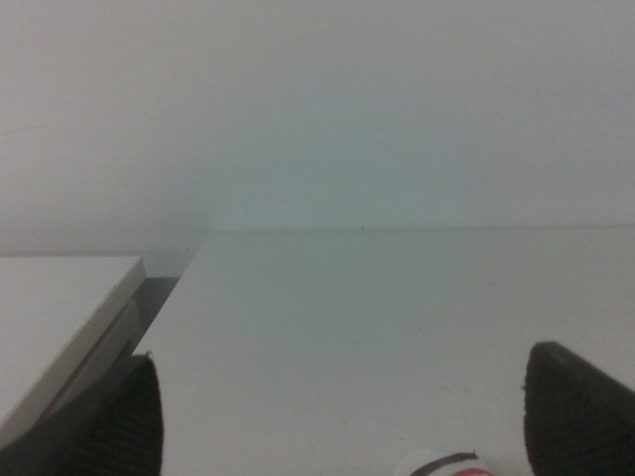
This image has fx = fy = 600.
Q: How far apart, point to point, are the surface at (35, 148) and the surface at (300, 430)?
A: About 46.5 centimeters
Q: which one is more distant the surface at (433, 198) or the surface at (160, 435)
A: The surface at (433, 198)
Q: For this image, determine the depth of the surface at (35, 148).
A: About 66.5 centimeters
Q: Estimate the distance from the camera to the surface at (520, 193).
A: About 62.7 centimeters
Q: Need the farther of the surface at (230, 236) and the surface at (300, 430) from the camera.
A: The surface at (230, 236)
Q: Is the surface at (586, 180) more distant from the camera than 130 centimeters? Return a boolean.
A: False
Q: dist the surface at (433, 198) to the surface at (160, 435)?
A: About 55.2 centimeters
